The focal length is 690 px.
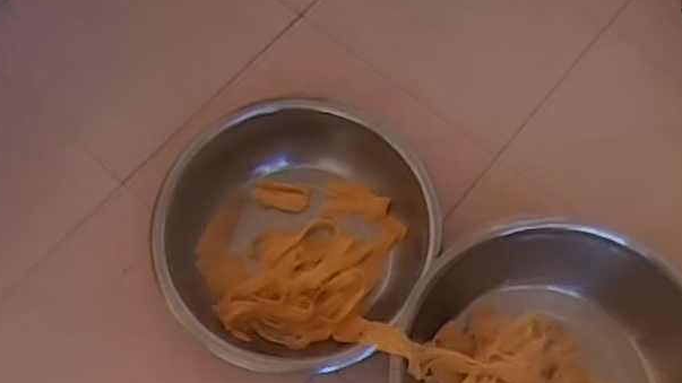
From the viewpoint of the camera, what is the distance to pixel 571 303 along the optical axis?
53.80 inches

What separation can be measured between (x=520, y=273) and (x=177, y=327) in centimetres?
69.7

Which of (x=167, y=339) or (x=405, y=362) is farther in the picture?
(x=167, y=339)

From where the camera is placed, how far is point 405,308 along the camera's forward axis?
4.089 ft

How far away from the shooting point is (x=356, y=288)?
4.484ft

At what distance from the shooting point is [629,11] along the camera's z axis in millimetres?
1765

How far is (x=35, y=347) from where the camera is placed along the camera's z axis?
1.418 meters

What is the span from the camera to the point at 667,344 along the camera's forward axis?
4.158 feet

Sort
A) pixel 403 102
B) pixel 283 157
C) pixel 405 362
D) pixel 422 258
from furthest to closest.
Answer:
1. pixel 403 102
2. pixel 283 157
3. pixel 422 258
4. pixel 405 362

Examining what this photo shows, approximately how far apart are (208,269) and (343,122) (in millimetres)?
410

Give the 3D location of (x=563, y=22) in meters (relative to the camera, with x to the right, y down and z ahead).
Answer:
(0.661, -0.504, 2.065)

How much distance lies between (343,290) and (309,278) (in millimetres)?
71

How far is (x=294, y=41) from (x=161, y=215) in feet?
1.770

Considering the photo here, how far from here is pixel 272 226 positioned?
1.473m

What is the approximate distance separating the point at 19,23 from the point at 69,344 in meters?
0.770

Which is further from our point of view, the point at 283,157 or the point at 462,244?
the point at 283,157

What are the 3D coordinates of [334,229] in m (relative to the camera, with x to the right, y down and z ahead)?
(-0.014, 0.081, 1.457)

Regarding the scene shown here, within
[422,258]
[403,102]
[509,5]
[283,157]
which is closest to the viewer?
[422,258]

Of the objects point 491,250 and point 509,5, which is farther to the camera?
point 509,5

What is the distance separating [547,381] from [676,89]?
974mm

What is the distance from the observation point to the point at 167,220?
1.340m

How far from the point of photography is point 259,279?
1370mm

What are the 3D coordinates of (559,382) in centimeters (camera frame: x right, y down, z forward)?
(39.4, 34.5, 126.0)
